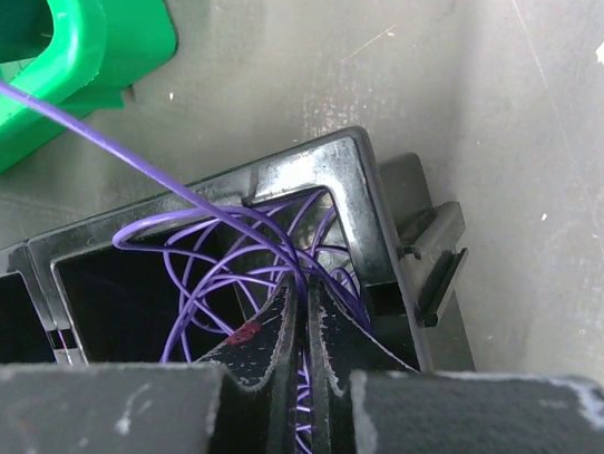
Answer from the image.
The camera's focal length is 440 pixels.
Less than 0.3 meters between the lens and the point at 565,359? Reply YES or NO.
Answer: YES
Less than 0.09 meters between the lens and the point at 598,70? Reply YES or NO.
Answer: NO
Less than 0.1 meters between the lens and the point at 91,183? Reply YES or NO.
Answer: NO
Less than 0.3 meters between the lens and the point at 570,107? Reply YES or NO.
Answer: YES
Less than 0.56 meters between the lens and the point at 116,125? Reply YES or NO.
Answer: YES
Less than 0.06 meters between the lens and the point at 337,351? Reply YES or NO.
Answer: NO
